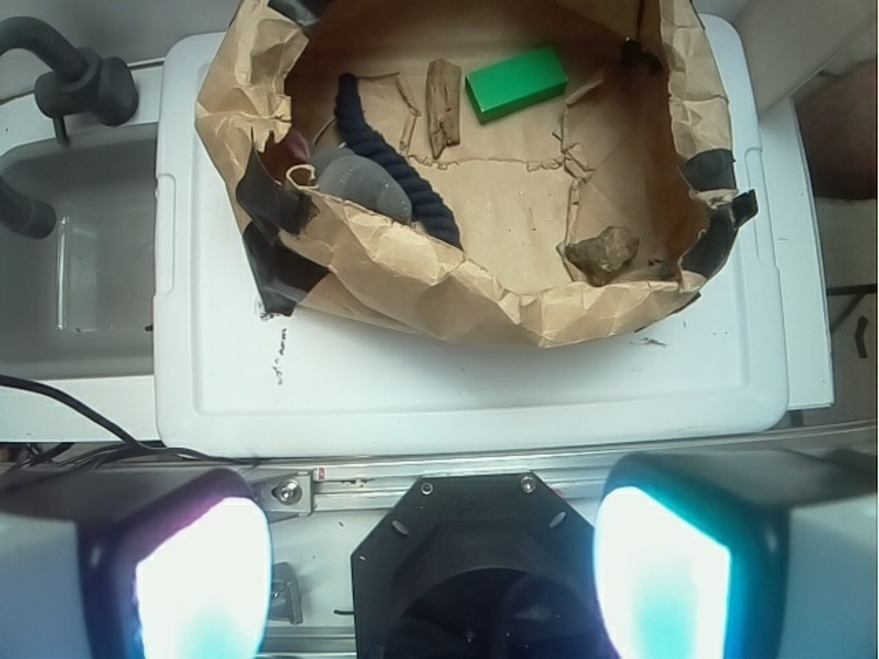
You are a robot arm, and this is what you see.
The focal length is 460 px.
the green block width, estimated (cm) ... 3
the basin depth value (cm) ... 31
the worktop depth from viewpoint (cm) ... 29
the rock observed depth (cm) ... 27
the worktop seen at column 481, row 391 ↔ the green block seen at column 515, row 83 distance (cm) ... 21
